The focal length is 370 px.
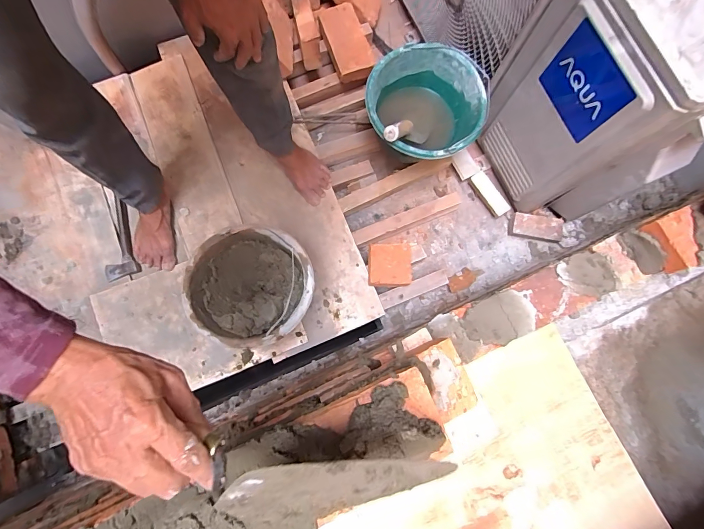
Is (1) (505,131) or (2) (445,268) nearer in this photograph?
(1) (505,131)

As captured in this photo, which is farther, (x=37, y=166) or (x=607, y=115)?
(x=37, y=166)

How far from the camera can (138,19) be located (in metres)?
0.94

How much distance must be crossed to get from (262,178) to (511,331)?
27.34 inches

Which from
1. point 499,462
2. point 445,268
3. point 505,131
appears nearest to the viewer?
point 499,462

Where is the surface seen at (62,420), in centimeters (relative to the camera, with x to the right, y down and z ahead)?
(-21.6, 11.6, 27.2)

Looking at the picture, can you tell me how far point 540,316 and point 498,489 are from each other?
362 mm

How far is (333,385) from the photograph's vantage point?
0.54 m

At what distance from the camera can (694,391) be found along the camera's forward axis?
877 millimetres

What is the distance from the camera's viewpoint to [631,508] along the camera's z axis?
0.78 metres

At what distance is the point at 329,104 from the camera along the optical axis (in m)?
1.00

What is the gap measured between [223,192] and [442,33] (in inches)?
27.27

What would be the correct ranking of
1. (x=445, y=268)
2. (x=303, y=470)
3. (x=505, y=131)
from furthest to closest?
(x=445, y=268)
(x=505, y=131)
(x=303, y=470)

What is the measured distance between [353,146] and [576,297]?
666mm

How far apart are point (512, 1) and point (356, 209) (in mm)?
547

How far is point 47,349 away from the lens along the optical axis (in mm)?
268

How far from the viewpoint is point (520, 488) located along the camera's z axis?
762 millimetres

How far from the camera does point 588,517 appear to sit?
0.76m

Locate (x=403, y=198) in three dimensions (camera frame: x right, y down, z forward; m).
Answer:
(0.142, -0.184, 1.042)

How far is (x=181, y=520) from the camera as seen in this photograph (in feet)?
1.14

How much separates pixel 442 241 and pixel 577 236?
35.7 cm

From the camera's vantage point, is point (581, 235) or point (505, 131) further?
point (581, 235)

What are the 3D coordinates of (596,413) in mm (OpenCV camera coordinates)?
(526, 322, 817)
